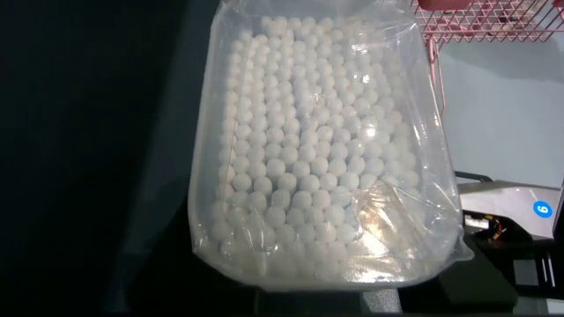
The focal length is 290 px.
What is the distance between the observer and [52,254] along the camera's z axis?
15.4cm

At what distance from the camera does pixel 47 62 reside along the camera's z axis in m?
0.202

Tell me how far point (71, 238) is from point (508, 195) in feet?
3.151

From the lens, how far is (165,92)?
0.189 metres

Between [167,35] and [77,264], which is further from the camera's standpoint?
[167,35]

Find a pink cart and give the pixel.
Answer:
[493, 21]

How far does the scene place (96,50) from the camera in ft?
0.665

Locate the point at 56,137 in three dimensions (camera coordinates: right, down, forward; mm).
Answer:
(-140, -15, 181)

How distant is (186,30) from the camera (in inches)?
8.15

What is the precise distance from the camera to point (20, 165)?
0.570ft

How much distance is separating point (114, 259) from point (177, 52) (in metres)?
0.137

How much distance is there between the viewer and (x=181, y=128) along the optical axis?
17.9 cm

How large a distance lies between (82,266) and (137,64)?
5.14 inches

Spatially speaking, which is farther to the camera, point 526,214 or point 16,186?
point 526,214

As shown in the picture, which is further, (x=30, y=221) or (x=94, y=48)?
(x=94, y=48)

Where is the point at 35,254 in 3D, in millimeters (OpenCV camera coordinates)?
(-130, 49, 154)

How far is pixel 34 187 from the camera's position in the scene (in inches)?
6.62

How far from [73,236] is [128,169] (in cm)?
4.5
